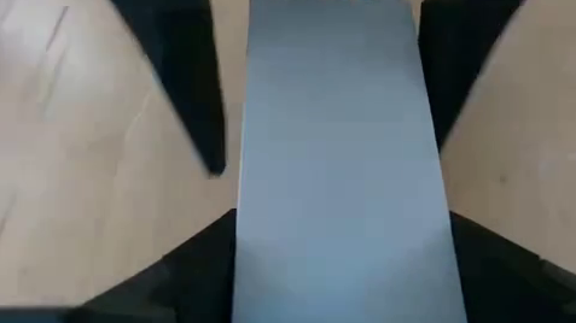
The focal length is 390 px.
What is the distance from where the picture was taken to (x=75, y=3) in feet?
0.714

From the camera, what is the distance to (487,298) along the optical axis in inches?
3.11

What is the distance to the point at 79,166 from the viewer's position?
170mm

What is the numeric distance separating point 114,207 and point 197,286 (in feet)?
0.334

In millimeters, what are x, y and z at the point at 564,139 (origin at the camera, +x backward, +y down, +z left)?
(-142, -8, -103)

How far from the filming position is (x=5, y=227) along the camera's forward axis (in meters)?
0.163

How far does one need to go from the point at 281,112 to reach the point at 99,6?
171 mm

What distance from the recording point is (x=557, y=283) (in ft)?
0.210

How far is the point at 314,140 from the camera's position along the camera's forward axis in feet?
0.297

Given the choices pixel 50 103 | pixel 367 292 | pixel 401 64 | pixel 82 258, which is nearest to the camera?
pixel 367 292

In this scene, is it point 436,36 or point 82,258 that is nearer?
point 436,36

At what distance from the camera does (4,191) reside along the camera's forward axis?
170mm

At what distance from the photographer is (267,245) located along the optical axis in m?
0.082

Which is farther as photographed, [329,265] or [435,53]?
[435,53]

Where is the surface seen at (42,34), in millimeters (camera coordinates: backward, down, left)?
(-210, -67, 128)

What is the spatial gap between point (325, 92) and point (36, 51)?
180 millimetres

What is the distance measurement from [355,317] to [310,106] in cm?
4.8

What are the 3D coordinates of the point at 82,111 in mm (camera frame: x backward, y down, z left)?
(-183, -23, 93)

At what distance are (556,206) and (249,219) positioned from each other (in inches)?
4.42

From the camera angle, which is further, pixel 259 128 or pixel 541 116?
pixel 541 116

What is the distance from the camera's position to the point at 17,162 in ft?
0.578

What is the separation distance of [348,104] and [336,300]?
45mm

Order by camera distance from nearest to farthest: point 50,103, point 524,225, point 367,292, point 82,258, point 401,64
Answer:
point 367,292
point 401,64
point 524,225
point 82,258
point 50,103
